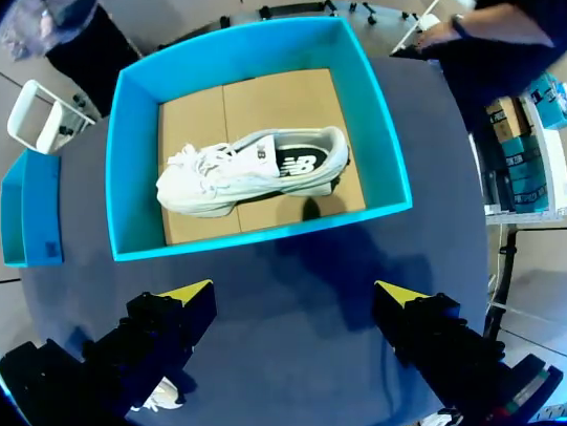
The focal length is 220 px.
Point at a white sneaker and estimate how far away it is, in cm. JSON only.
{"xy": [201, 183], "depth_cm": 27.0}
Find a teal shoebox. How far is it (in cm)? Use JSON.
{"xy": [241, 51], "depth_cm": 29.0}
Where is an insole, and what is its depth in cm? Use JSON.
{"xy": [297, 161], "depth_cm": 31.8}
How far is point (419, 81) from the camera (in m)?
0.389
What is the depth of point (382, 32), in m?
1.282
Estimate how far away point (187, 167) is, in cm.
26.7
